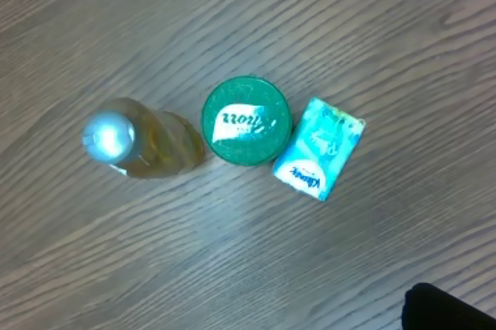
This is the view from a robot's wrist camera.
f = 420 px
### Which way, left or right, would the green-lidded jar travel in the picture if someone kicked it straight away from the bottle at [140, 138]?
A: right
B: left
A

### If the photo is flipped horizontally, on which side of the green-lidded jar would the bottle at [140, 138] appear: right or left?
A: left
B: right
B

